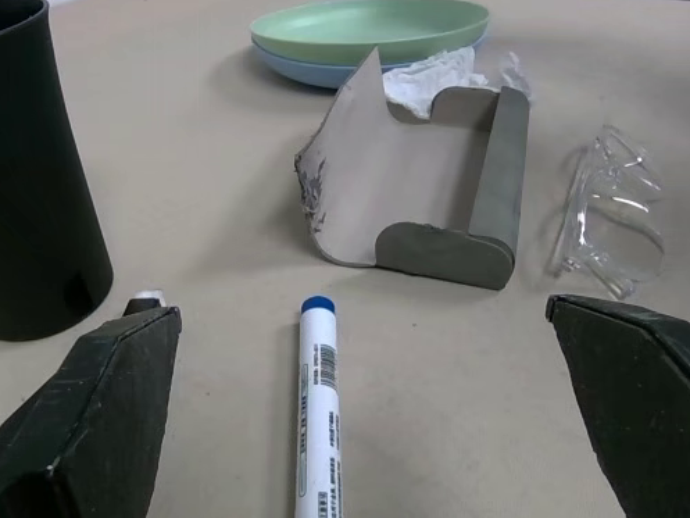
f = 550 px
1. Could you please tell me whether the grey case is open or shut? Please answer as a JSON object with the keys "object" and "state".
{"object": "grey case", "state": "open"}
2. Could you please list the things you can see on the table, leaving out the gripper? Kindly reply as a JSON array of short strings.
["black cylindrical container", "stacked dishes", "grey case", "crumpled white tissue", "clear plastic glasses", "marker"]
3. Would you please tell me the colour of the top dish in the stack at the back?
Light green
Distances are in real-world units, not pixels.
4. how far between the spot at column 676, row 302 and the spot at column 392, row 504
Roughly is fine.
Around 139 mm.
